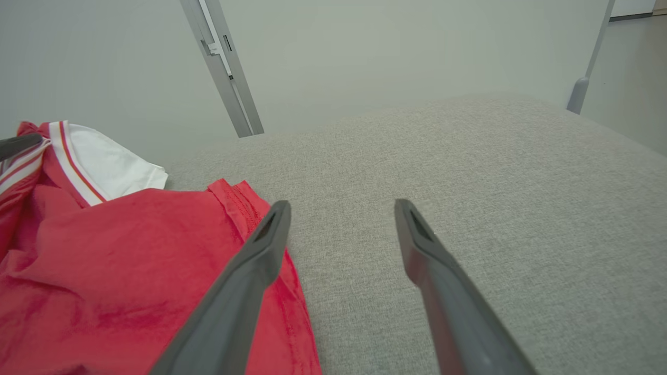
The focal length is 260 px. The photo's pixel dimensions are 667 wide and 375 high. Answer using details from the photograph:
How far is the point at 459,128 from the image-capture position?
33.1 cm

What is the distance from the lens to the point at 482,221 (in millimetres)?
208

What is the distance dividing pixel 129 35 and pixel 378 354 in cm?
79.8

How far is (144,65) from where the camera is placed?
0.619 m

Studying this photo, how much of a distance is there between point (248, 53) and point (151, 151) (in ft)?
1.342

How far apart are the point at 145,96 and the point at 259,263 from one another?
78.8cm

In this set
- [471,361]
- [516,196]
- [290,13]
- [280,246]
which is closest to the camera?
[471,361]

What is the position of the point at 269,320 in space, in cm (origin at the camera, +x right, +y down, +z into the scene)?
(-4.1, 8.6, 16.8)

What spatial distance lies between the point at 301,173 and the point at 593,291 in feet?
0.840

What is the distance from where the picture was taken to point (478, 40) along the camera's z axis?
637 mm

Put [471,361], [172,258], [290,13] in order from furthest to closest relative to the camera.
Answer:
[290,13] → [172,258] → [471,361]

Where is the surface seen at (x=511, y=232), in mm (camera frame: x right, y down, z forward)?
(134, 34, 196)

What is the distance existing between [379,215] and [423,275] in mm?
148

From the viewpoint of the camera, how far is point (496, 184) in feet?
0.779

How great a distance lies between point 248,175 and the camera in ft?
1.026

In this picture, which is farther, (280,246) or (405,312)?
(405,312)

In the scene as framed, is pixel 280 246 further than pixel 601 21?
No

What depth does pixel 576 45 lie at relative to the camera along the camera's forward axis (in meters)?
0.659

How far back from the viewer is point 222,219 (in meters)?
0.213

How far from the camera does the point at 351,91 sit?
0.689m

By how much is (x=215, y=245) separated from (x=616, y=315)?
0.262 m

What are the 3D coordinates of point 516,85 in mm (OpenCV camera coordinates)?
(505, -282, 709)
